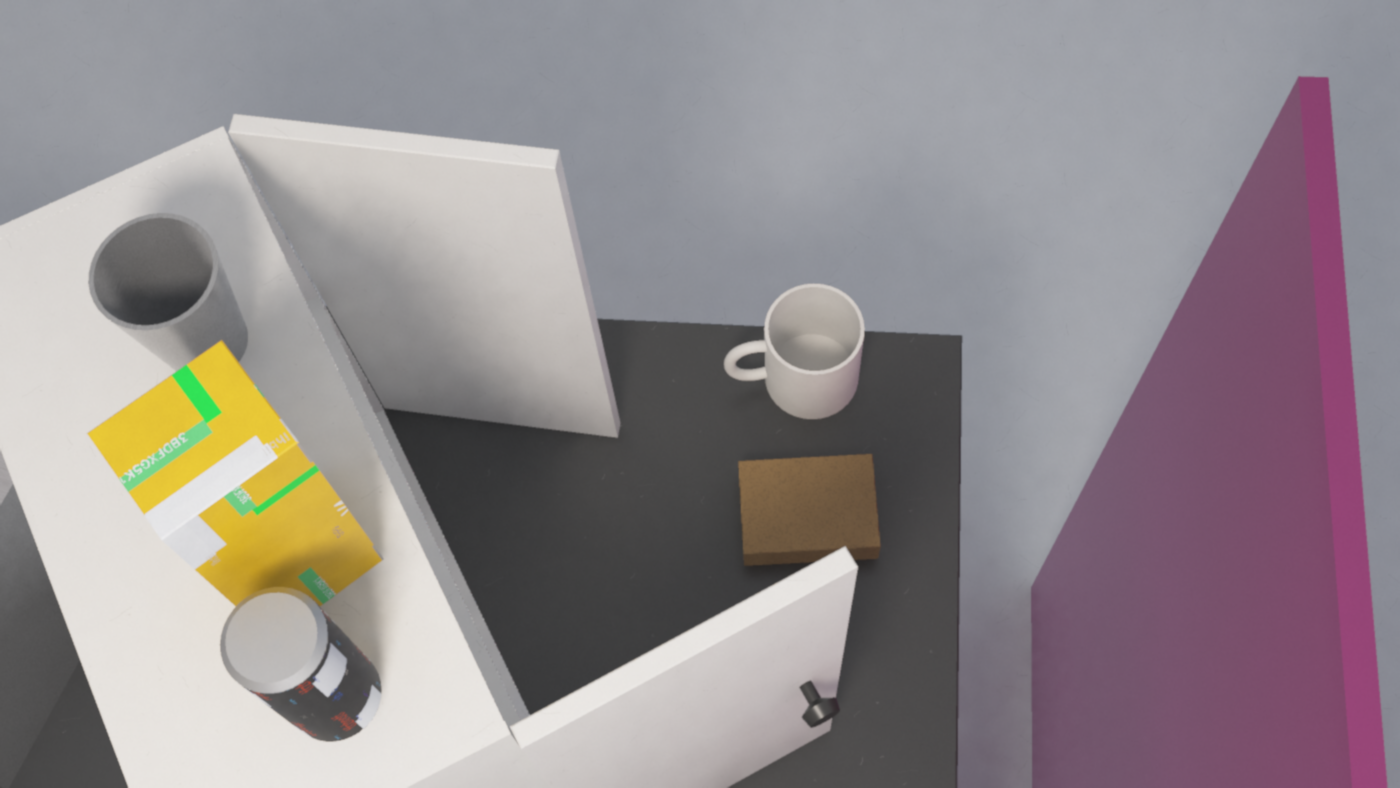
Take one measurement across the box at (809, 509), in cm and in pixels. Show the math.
True size: about 11.6 cm
Edges: (741, 513), (876, 506)
Size in the image = sqrt((876 - 741)^2 + (513 - 506)^2) = 135 px
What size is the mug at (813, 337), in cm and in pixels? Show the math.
True size: about 11.4 cm
Edges: (774, 400), (842, 293)
Size in the image = sqrt((842 - 774)^2 + (400 - 293)^2) = 127 px
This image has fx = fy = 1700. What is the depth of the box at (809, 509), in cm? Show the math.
Distance from the camera = focal length * true size / size in the image = 1700 * 11.6 / 135 = 146.1 cm
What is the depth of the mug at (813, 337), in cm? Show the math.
Distance from the camera = focal length * true size / size in the image = 1700 * 11.4 / 127 = 152.6 cm
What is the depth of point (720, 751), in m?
1.245
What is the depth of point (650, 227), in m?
2.553
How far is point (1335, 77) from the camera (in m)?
2.607
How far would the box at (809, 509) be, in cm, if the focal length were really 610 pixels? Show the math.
Distance from the camera = focal length * true size / size in the image = 610 * 11.6 / 135 = 52.4 cm
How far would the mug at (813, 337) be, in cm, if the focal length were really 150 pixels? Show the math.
Distance from the camera = focal length * true size / size in the image = 150 * 11.4 / 127 = 13.5 cm
